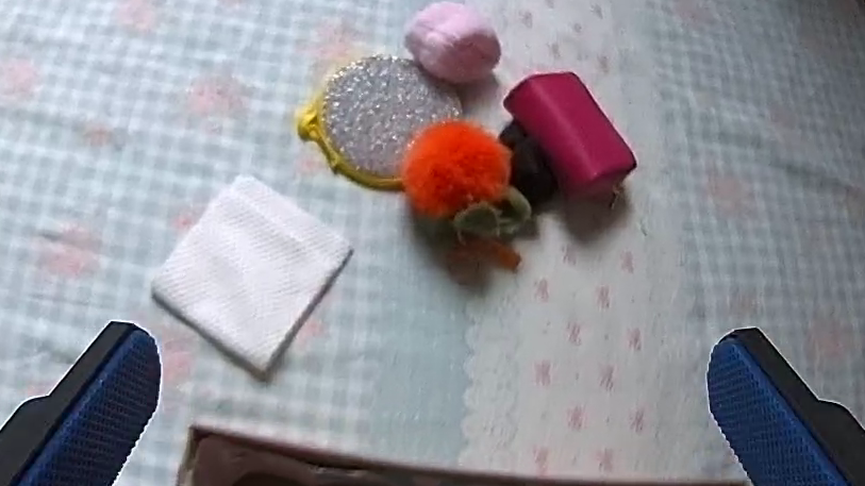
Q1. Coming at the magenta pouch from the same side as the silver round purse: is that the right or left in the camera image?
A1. left

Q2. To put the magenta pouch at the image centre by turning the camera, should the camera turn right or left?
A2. right

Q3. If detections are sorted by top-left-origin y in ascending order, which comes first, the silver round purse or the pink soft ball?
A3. the pink soft ball

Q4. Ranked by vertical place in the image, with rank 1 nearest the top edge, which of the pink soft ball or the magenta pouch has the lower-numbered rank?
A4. the pink soft ball

